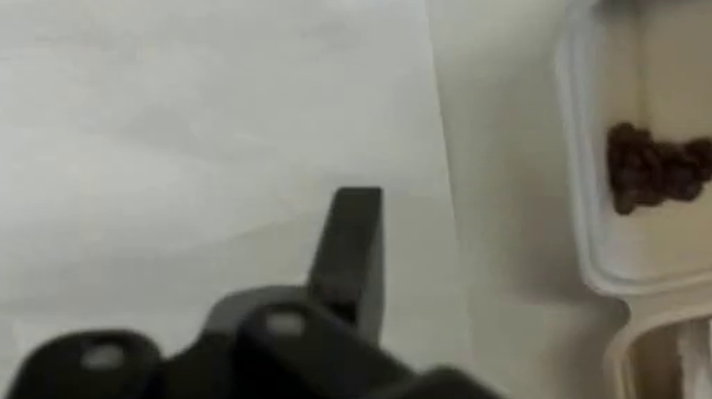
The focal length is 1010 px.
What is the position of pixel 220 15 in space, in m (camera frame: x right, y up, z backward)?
(-0.047, 0.065, -0.358)

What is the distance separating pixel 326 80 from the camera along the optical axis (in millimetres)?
368

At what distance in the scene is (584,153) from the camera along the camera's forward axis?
0.33m

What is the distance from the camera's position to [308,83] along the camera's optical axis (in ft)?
1.21

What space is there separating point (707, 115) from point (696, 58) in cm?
2.9

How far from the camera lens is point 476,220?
0.40m

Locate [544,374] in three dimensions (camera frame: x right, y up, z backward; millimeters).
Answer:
(81, -75, -436)

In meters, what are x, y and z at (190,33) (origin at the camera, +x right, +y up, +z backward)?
(-0.058, 0.059, -0.361)

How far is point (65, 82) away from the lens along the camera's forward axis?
371 mm

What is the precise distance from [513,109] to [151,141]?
0.440ft

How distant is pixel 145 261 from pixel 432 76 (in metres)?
0.13

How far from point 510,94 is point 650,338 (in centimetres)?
11.3

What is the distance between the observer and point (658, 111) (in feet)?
1.20

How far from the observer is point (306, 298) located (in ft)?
0.41

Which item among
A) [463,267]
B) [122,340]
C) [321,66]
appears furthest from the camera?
[463,267]

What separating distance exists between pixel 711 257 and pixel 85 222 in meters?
0.24

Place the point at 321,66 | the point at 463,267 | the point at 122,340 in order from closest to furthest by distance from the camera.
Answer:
the point at 122,340 < the point at 321,66 < the point at 463,267

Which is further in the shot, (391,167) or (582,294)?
(582,294)

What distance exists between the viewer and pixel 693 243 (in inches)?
14.83

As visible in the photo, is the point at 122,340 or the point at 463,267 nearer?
the point at 122,340

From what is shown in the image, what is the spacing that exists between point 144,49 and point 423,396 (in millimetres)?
290

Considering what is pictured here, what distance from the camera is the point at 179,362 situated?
120 mm
